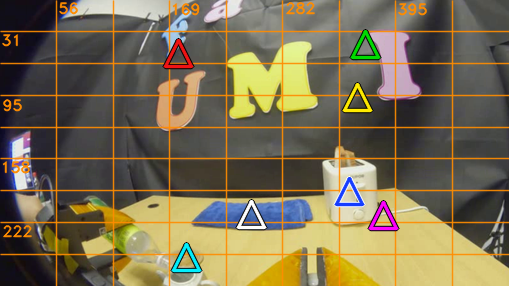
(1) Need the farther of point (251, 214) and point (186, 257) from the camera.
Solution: Point (251, 214)
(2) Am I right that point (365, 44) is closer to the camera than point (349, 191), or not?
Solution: No
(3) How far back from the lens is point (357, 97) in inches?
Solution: 23.2 inches
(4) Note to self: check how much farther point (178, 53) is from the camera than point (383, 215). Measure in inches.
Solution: 21.3 inches
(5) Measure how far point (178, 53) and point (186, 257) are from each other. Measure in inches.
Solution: 40.4 inches
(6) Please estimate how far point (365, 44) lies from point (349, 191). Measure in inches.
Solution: 21.6 inches
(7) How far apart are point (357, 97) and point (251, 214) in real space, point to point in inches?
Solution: 20.4 inches
